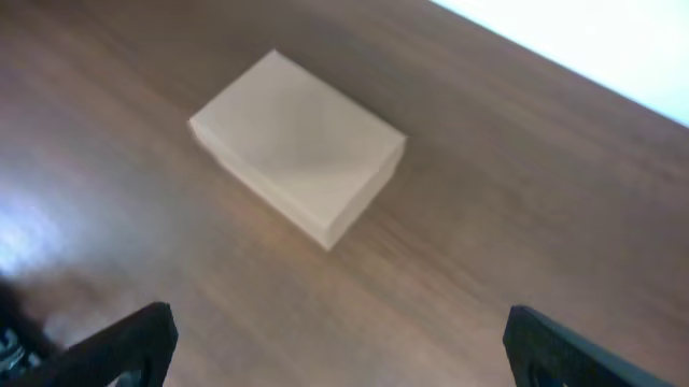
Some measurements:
[request] If I'm looking through this camera, how far away is the surface at x=412, y=239, in centimetres? Just the number.
[reply] 43.9
[request] Can you tell if the surface at x=655, y=33 is more than 34 centimeters away from the camera?
[reply] Yes
[request] What distance is the surface at x=683, y=161 from the camera at, in centimetres? Just the number.
[reply] 49.2
[request] Which is the far one, the surface at x=631, y=74 or the surface at x=312, y=334?
[reply] surface at x=631, y=74
[request] Is distance camera to the surface at x=354, y=228 smaller than 81 centimeters?
[reply] Yes
